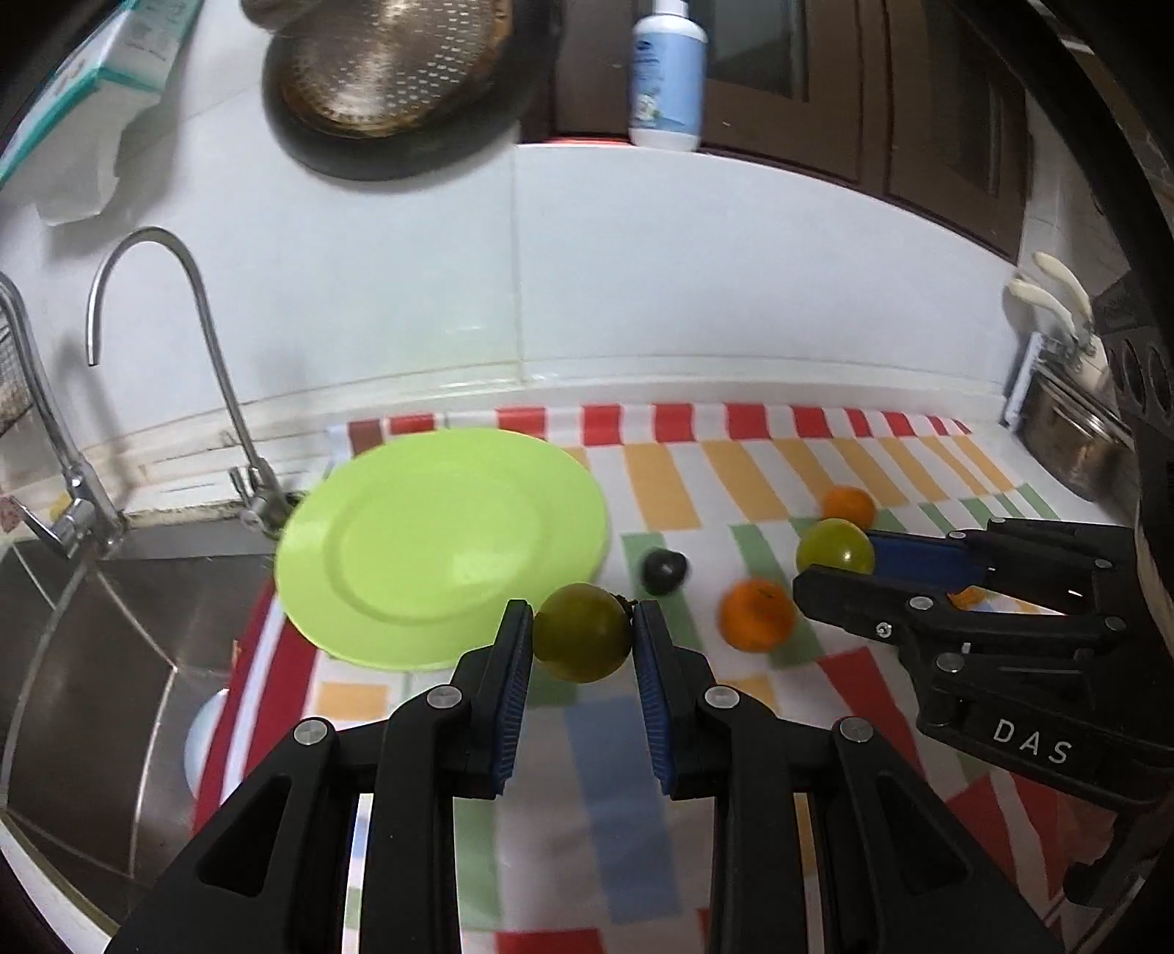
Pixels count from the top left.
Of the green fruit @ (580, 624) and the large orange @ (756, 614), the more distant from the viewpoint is the large orange.
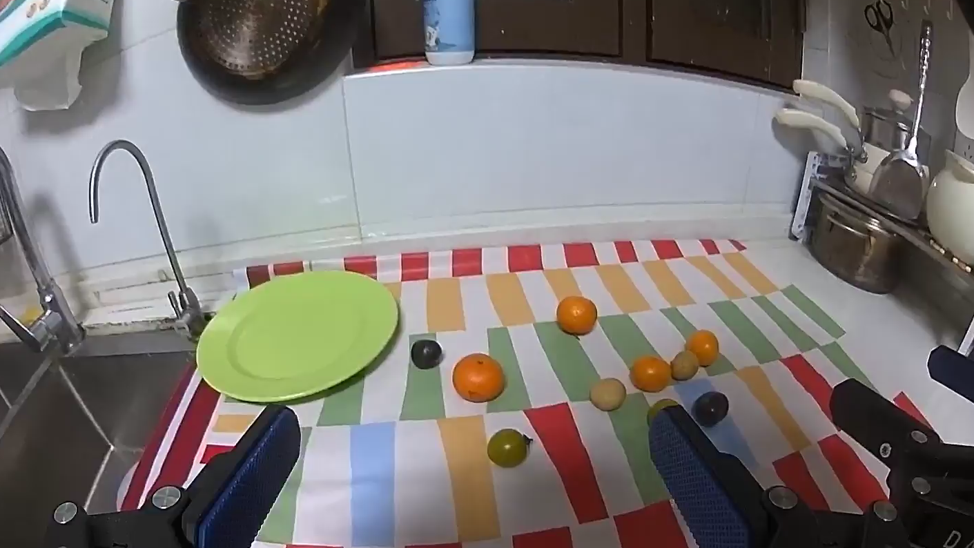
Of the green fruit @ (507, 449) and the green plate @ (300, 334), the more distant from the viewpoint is the green plate.
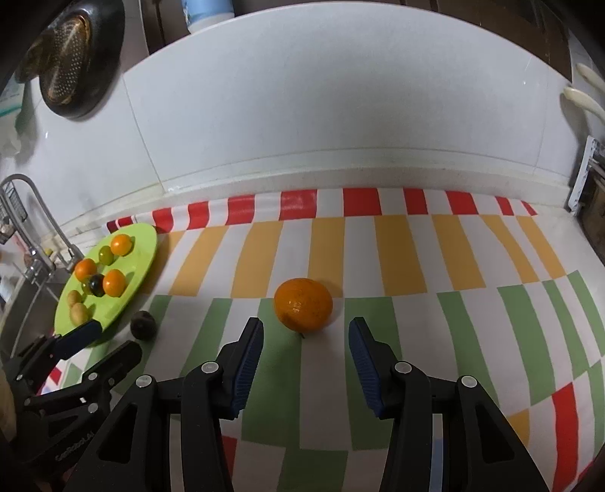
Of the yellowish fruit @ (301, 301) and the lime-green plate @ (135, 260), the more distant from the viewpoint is the lime-green plate.
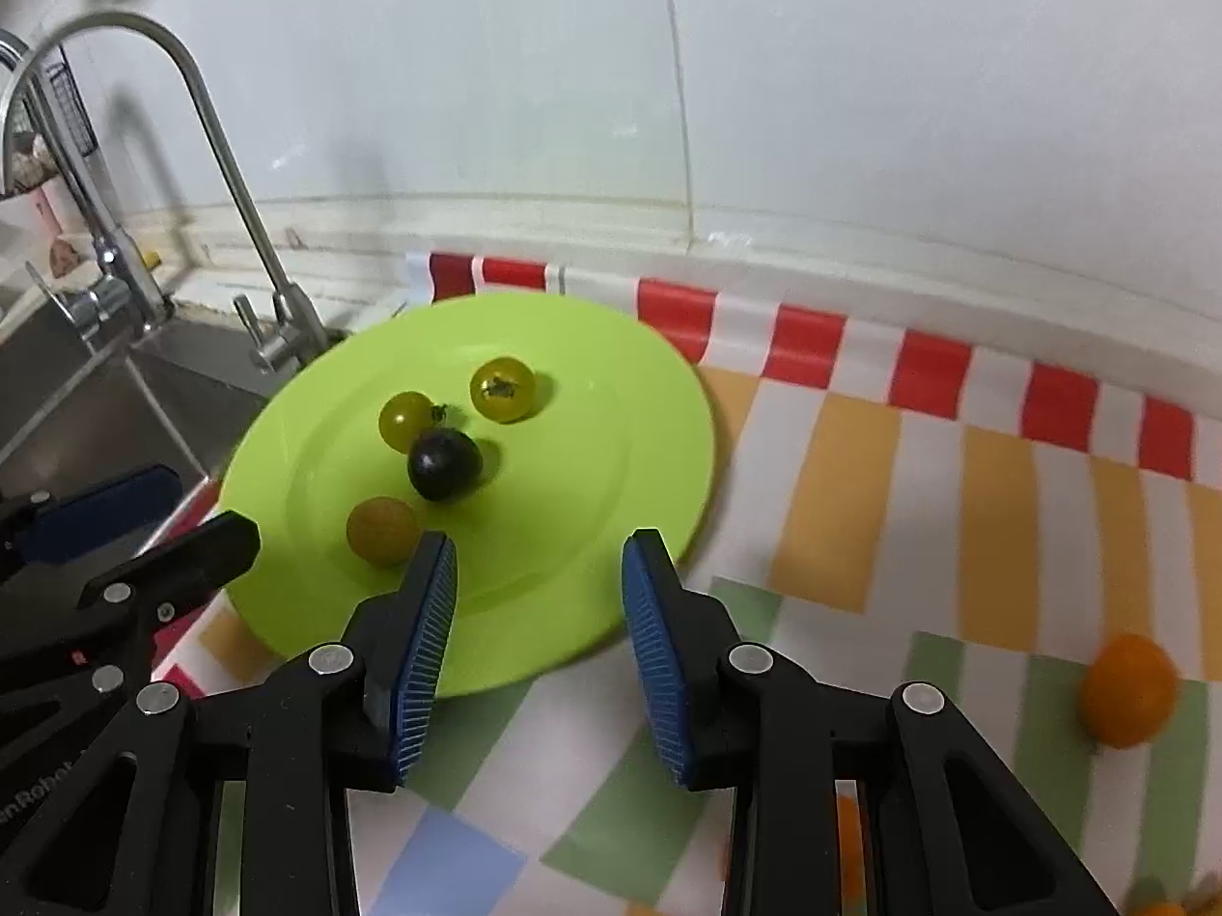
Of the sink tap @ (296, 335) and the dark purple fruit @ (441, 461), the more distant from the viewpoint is the sink tap.
